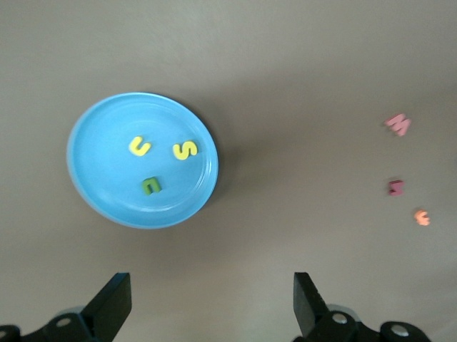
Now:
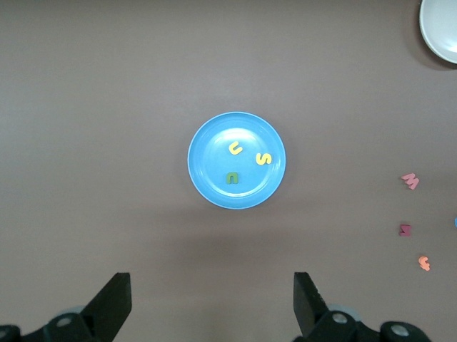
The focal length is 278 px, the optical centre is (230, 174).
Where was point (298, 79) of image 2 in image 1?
[201, 9]
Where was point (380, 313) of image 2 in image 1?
[374, 280]
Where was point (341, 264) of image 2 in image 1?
[322, 245]
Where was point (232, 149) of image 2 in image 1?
[135, 149]
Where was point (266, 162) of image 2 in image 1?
[191, 154]
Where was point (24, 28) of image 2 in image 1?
out of view
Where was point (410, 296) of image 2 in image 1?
[408, 255]
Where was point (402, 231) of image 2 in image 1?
[392, 189]
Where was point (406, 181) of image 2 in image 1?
[393, 126]
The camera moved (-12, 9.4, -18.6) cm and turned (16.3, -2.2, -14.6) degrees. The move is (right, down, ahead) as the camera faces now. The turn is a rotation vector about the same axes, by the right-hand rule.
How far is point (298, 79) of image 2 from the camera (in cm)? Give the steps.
Match in image 1: (201, 9)
Lens distortion: small
Without the rotation = (201, 9) rotated by (-16.3, 2.2, 14.6) degrees = (243, 102)
Disparity in x = 243 - 298 = -55 px
Pixels from centre = 243 - 230 = 13 px
Depth = (focal length · move right - pixels from centre · move ahead) / disparity = (278 · (-12) - 13 · (-18.6)) / (-55) = (-3336 - (-241.8)) / (-55) = -3094.2 / (-55) = 56.3 cm
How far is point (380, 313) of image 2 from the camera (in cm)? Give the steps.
Match in image 1: (374, 280)
Lens distortion: small
Without the rotation = (374, 280) rotated by (-16.3, 2.2, 14.6) degrees = (368, 433)
Disparity in y = 433 - 313 = 120 px
Pixels from centre = 433 - 174 = 259 px
Depth = (focal length · move down - pixels from centre · move ahead) / disparity = (278 · 9.4 - 259 · (-18.6)) / 120 = (2613.2 - (-4817.4)) / 120 = 7430.6 / 120 = 61.9 cm
